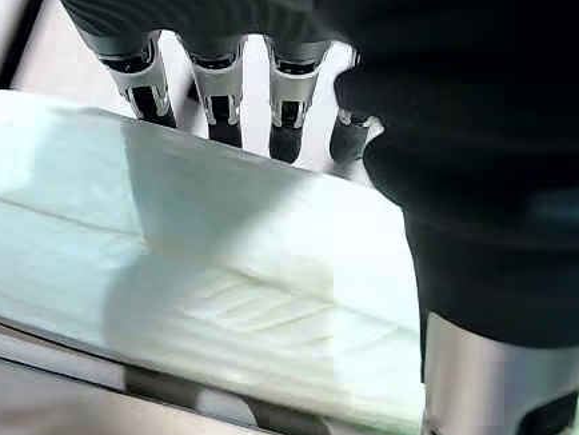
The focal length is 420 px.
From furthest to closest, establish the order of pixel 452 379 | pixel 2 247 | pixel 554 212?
pixel 2 247 → pixel 452 379 → pixel 554 212

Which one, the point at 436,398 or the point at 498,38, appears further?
the point at 436,398

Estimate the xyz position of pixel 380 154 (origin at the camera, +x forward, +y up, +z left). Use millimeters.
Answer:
(68, 10, -14)

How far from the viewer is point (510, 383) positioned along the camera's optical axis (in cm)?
6.8

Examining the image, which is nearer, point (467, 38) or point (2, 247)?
point (467, 38)

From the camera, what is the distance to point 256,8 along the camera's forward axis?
8.2cm

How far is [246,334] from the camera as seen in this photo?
0.410 feet

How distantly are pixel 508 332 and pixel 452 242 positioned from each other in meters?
0.017

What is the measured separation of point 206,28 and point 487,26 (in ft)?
0.199

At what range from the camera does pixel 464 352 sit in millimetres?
70

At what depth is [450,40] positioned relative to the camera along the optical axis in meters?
0.054

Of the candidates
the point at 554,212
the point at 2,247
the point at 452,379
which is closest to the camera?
the point at 554,212

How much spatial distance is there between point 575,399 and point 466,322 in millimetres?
28

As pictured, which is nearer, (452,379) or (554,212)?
(554,212)

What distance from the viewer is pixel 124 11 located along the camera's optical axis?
0.312 ft

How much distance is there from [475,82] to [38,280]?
0.447ft

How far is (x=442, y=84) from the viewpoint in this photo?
0.179 feet

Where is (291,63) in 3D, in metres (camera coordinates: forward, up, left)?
(0.132, 0.046, 0.000)

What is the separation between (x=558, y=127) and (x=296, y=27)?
0.178 ft

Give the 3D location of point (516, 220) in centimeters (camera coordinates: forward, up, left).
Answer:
(5.3, -0.1, -2.7)

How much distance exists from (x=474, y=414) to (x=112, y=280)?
0.115 meters

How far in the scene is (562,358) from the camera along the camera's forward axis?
66 mm

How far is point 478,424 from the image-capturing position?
0.073 m
